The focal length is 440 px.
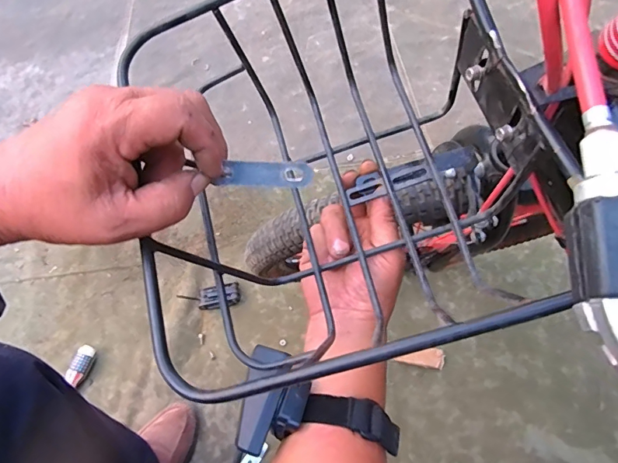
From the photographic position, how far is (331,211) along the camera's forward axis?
15.37 inches

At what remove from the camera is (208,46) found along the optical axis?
135.3cm

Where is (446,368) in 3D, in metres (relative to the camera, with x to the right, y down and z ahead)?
(0.254, 0.253, 0.817)

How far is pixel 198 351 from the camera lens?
87.8cm

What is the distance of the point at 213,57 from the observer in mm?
1353

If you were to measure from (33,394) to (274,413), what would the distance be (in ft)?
0.962

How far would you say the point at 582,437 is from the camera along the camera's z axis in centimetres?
75.1

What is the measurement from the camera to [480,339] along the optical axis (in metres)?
0.828

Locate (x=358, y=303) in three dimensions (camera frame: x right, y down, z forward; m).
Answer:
(0.040, 0.058, 0.359)

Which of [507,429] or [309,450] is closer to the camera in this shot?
[309,450]

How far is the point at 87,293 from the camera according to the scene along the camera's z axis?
958 mm

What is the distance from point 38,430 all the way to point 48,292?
24.83 inches

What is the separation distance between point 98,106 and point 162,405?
728 mm

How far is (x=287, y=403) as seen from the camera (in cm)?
30.4

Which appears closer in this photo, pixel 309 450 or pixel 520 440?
pixel 309 450

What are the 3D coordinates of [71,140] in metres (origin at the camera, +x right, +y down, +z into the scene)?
(-0.116, -0.045, 0.216)

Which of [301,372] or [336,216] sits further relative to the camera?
[336,216]

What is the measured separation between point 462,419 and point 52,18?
5.710ft

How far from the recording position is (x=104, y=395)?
2.761ft

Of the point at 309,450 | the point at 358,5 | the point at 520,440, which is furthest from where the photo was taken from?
the point at 358,5

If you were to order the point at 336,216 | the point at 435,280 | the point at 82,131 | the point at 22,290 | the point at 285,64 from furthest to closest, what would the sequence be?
the point at 285,64 → the point at 22,290 → the point at 435,280 → the point at 336,216 → the point at 82,131

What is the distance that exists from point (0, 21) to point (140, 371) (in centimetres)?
144.0

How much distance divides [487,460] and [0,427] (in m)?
0.700
